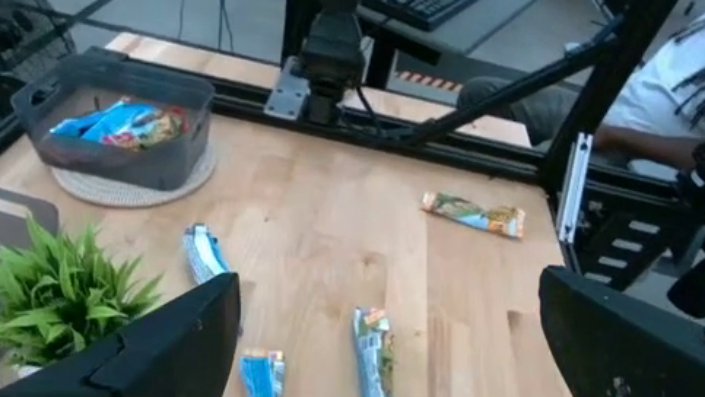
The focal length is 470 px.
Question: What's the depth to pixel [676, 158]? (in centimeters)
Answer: About 106 cm.

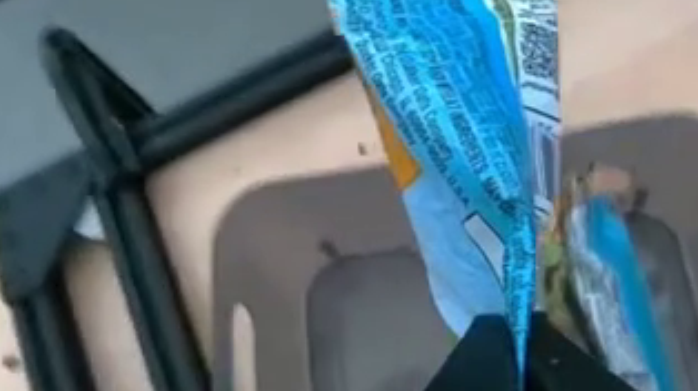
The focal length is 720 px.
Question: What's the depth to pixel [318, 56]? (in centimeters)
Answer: About 37 cm.

